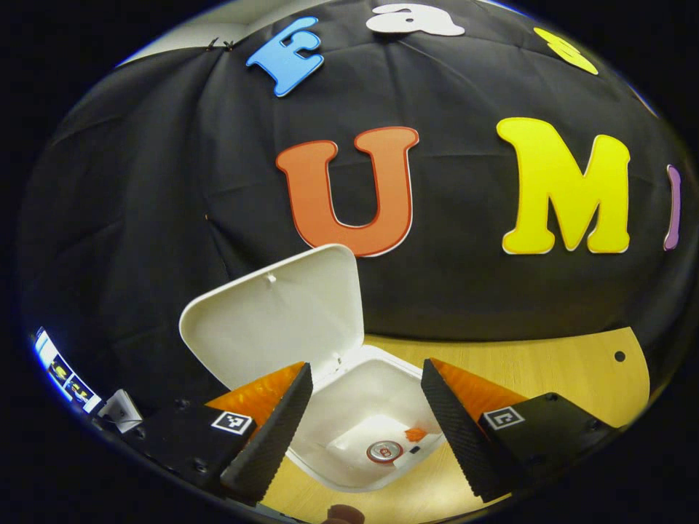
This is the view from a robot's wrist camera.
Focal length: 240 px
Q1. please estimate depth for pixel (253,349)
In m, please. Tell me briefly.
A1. Pixel (253,349) appears at a camera distance of 0.189m.

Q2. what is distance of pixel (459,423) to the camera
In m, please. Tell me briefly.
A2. Looking through the camera, pixel (459,423) is about 0.068m away.

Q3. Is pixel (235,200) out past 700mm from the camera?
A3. No.

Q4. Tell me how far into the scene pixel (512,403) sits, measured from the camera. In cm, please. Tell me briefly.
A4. The distance between the lens and pixel (512,403) is 6.4cm.

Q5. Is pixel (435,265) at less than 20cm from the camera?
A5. No.

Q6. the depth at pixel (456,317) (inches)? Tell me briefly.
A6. The camera sees pixel (456,317) at a depth of 18.0in.

